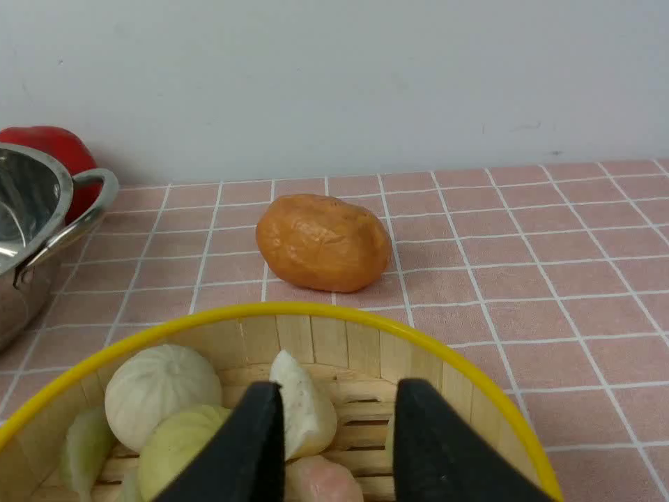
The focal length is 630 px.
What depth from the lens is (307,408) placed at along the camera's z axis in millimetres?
263

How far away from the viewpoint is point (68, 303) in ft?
1.293

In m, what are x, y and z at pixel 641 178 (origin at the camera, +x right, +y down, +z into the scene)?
(0.242, -0.057, 0.515)

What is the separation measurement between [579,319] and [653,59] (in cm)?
25.2

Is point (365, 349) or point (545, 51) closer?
point (365, 349)

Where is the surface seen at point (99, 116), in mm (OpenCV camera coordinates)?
(-189, -109, 502)

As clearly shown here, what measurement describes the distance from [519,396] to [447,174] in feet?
0.841

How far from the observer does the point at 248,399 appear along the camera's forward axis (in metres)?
0.105

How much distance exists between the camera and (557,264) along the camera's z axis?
414 millimetres

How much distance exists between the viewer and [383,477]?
26.7 cm

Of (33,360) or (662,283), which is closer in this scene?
(33,360)

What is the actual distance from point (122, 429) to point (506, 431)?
0.153m

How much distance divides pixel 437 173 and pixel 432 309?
0.190m

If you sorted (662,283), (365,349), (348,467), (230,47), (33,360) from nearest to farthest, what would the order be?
(348,467) < (365,349) < (33,360) < (662,283) < (230,47)

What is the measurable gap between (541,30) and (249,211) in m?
0.258

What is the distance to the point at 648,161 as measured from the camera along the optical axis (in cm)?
53.9

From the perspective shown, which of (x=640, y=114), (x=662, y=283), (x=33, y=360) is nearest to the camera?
(x=33, y=360)

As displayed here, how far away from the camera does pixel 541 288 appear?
15.43 inches

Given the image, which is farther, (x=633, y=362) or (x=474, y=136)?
(x=474, y=136)

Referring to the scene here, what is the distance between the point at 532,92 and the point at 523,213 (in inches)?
4.23

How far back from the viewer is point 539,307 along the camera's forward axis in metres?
0.376

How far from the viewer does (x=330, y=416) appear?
0.884 ft

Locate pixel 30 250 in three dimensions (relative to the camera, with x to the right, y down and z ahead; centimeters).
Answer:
(-15.3, 0.0, 31.1)
